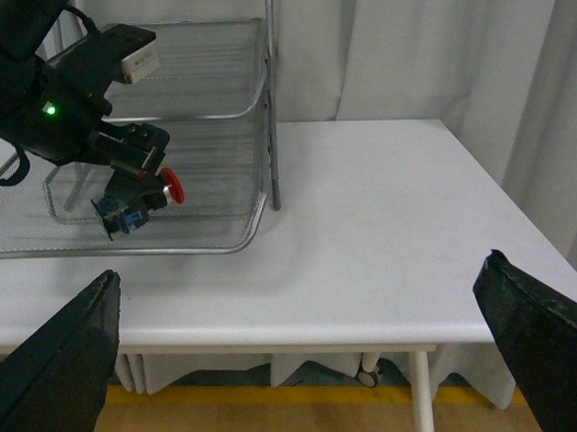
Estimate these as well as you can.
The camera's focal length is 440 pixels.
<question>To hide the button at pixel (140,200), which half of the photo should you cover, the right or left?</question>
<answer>left</answer>
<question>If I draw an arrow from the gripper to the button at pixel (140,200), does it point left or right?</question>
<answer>left</answer>
